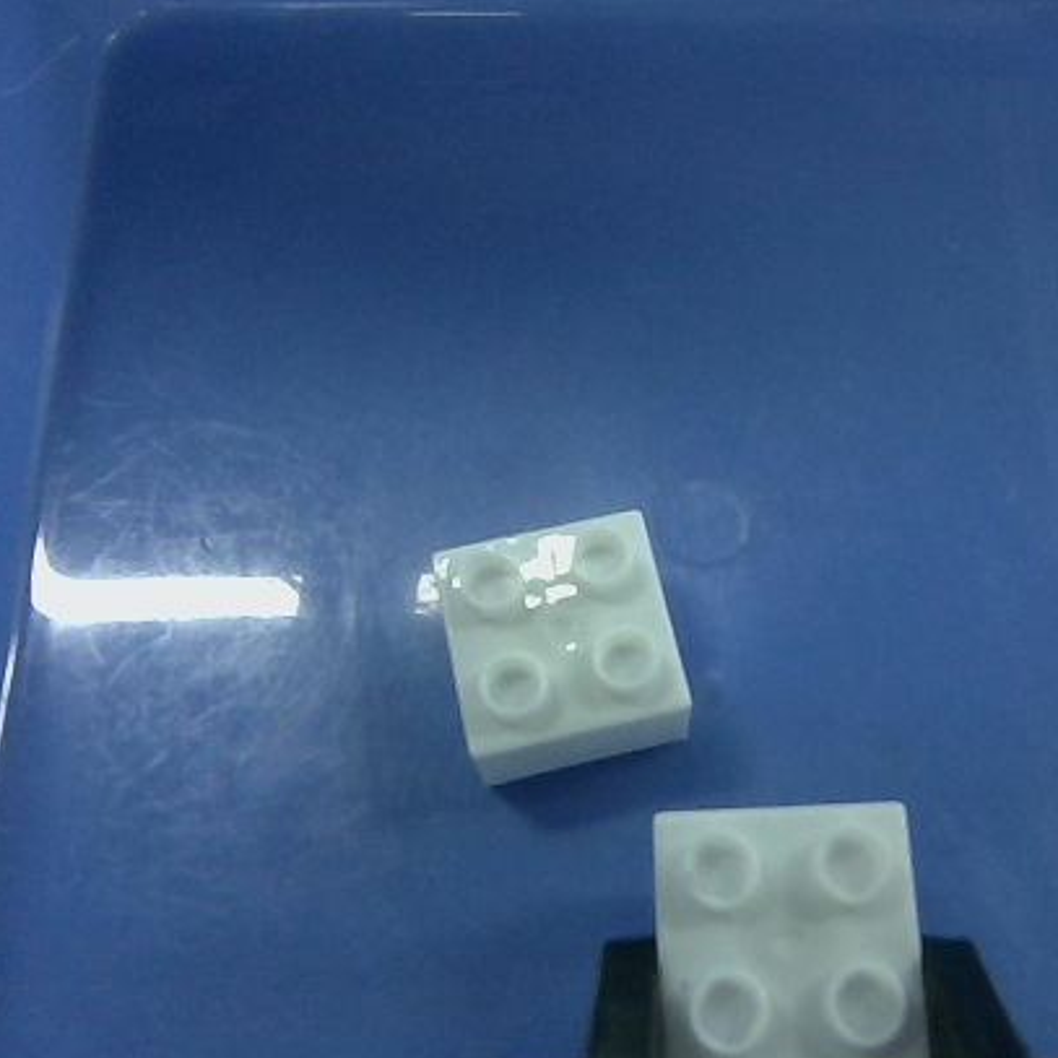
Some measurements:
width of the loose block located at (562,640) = 3 centimeters
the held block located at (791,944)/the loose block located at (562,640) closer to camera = the held block
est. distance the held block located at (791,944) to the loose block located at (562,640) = 6 centimeters
